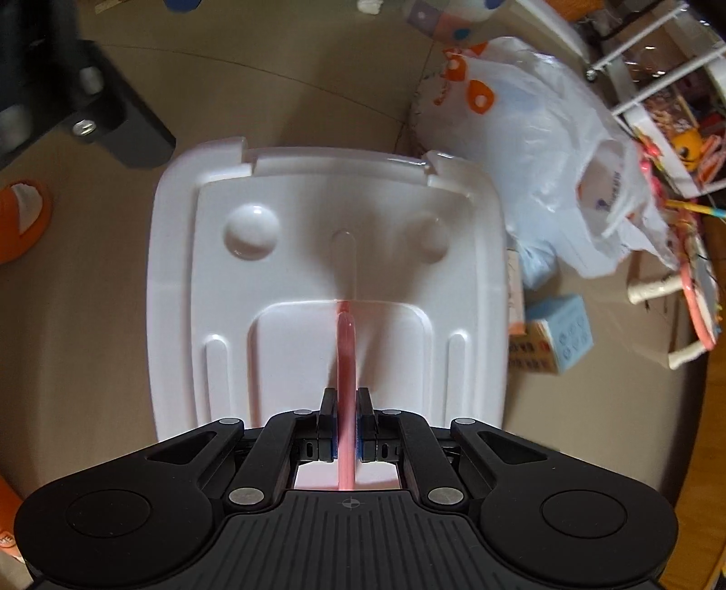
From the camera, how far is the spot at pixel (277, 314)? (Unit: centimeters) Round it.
14 centimeters

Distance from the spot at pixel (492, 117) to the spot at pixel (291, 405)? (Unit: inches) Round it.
12 inches

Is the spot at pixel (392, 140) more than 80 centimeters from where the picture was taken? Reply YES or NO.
NO

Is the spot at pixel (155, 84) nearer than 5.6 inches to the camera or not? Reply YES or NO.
NO

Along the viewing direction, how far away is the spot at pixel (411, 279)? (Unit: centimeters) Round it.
15 centimeters

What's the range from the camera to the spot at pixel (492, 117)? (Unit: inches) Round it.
10 inches

